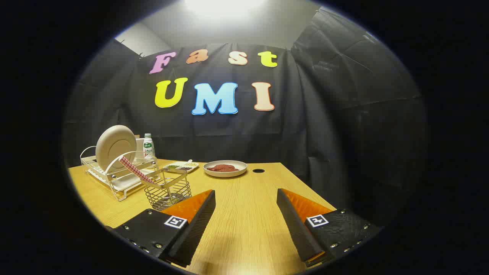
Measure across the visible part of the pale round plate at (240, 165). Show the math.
Real size ≈ 19.3 cm
Edge pixels: (203, 169), (247, 168)
Size in pixels = √((247 - 203)² + (169 - 168)²) = 44 px
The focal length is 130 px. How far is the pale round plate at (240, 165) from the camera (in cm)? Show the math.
Distance = focal length × real size / size in pixels = 130 × 19.3 / 44 = 57.0 cm
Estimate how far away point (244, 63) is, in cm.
86.0
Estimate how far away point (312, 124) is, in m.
0.829
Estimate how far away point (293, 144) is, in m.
0.873
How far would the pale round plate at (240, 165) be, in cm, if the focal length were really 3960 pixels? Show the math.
Distance = focal length × real size / size in pixels = 3960 × 19.3 / 44 = 1737.0 cm
